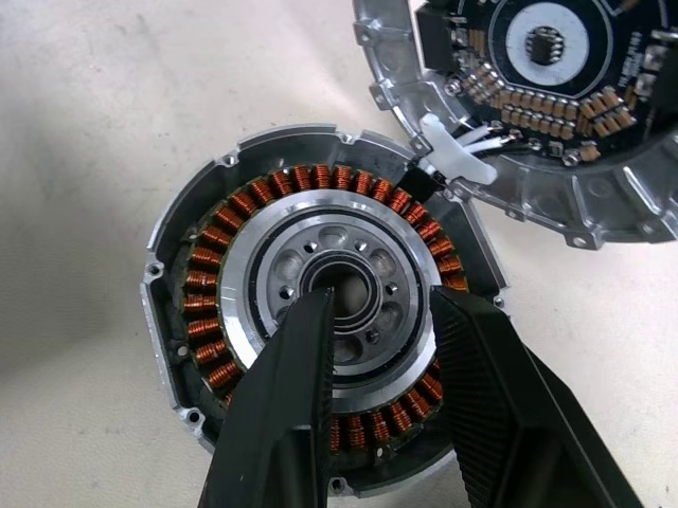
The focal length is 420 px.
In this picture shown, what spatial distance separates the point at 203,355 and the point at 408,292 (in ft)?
0.181

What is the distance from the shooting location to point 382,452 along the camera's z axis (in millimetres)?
102

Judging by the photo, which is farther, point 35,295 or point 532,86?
point 35,295

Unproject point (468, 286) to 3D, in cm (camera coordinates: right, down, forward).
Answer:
(3.9, 0.9, 12.4)

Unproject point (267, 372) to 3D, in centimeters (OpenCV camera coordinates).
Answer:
(-1.1, 1.9, 6.8)

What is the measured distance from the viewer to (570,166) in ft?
0.309

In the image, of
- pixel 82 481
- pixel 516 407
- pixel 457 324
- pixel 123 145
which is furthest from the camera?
pixel 123 145

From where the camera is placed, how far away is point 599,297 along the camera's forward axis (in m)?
0.158

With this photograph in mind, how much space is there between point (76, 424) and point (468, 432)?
0.317 ft

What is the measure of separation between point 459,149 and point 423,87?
0.72 inches

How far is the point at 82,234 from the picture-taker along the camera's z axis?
0.399ft

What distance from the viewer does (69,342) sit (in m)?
0.112

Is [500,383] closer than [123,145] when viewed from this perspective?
Yes

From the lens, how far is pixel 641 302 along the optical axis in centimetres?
16.2

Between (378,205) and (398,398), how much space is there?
0.174 feet

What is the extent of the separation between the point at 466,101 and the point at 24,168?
0.418 feet

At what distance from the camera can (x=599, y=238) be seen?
97 millimetres

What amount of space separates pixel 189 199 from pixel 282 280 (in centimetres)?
3.1

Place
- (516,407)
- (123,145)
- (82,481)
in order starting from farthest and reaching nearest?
(123,145), (82,481), (516,407)

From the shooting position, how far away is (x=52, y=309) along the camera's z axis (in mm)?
114

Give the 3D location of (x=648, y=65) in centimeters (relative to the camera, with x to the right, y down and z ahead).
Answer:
(5.4, -3.3, 7.2)

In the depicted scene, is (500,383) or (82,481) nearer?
(500,383)

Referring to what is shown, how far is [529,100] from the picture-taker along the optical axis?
0.296ft
